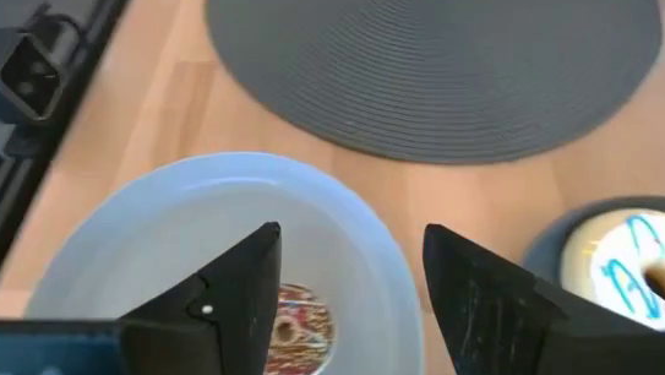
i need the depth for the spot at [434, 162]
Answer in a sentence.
I'd estimate 25.5 centimetres.

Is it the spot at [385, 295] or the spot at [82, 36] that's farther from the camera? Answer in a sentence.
The spot at [82, 36] is farther.

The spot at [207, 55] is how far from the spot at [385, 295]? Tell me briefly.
Somewhere around 22.0 centimetres.

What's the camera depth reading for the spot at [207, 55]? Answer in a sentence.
That's 29.9 centimetres.

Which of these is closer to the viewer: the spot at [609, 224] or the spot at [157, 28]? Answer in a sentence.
The spot at [609, 224] is closer.

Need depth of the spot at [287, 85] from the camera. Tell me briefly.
Somewhere near 28.4 centimetres.

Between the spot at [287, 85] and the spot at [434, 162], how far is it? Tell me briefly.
11.7 centimetres

